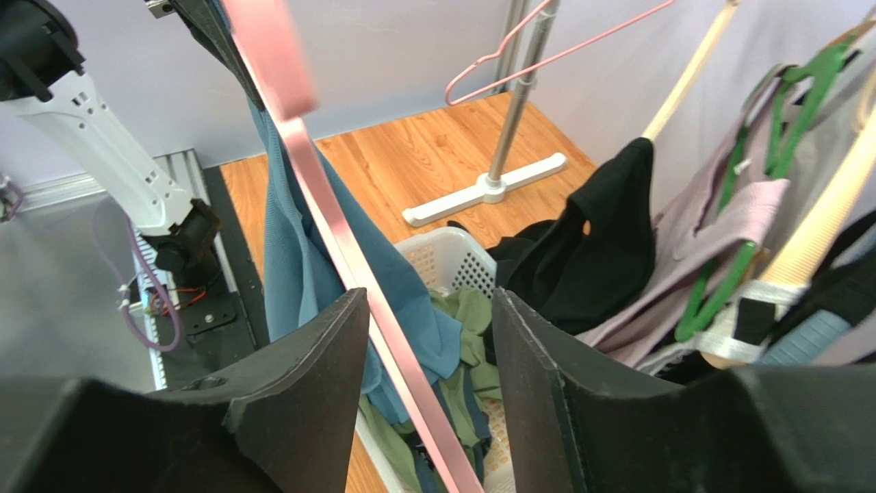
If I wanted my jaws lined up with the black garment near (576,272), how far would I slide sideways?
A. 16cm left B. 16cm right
B. 16cm right
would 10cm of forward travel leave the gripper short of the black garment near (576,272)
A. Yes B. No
A. Yes
